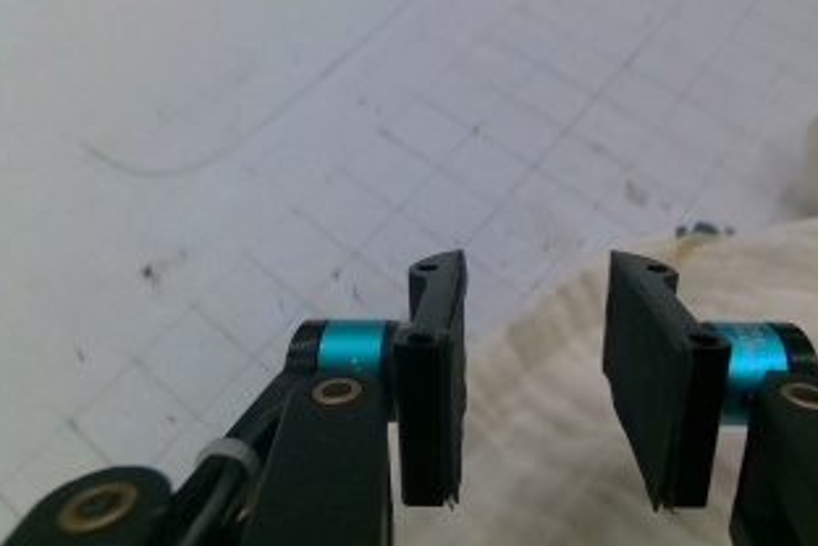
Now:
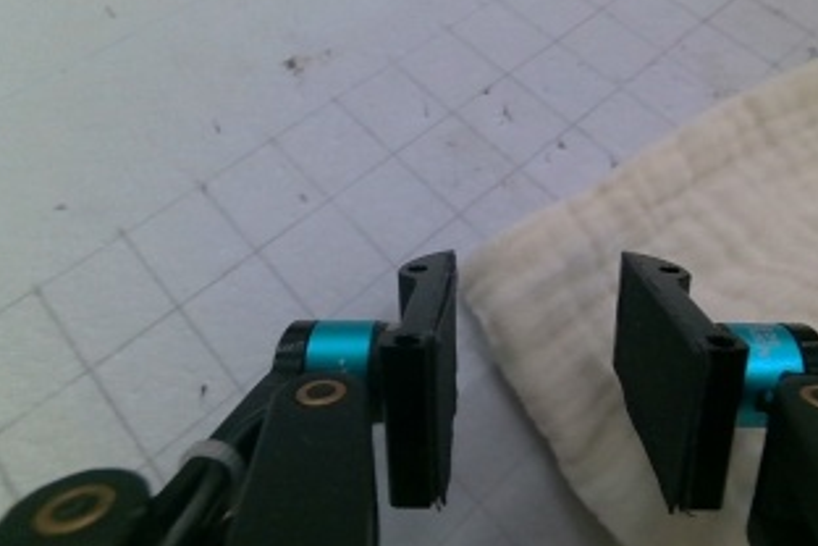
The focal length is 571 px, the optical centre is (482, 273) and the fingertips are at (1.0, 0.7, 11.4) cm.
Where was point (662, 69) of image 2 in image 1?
[496, 227]
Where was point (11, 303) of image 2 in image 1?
out of view
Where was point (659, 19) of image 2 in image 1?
[492, 171]
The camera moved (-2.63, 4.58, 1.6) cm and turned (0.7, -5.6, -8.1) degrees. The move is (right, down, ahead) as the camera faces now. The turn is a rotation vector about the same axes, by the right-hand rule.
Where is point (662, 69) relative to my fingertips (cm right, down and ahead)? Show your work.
In image 1: (496, 227)
Lens distortion: small
With the camera's turn undone = (496, 227) rotated by (-0.7, 5.6, 8.1) degrees = (558, 240)
Shift in y = 240 − 69 = 171 px
Pixels from centre = 240 − 273 = -33 px
Depth = (focal length × move down − pixels from centre × move ahead) ÷ shift = (571 × 4.58 − (-33) × 1.6) ÷ 171 = (2615.18 − (-52.8)) ÷ 171 = 2667.98 ÷ 171 = 15.6 cm
Right of the camera = (x − centre x) × depth ÷ focal length = (662 − 482) × 15.6 ÷ 571 = 4.9 cm
Down from the camera = (y − centre y) × depth ÷ focal length = (69 − 273) × 15.6 ÷ 571 = -5.6 cm
Offset = (right, down, depth) − fingertips = (4.9, -5.6, 15.6) − (1.0, 0.7, 11.4) = (3.9, -6.3, 4.2) cm
Between the fingers? no
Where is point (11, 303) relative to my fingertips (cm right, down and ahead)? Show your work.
In image 1: out of view, so can't triangulate
Depth ≈ 11.9 cm
Right of the camera = (x − centre x) × depth ÷ focal length = (11 − 482) × 11.9 ÷ 571 = -9.8 cm
Down from the camera = (y − centre y) × depth ÷ focal length = (303 − 273) × 11.9 ÷ 571 = 0.6 cm
Offset = (right, down, depth) − fingertips = (-9.8, 0.6, 11.9) − (1.0, 0.7, 11.4) = (-10.8, -0.1, 0.5) cm
Between the fingers? no
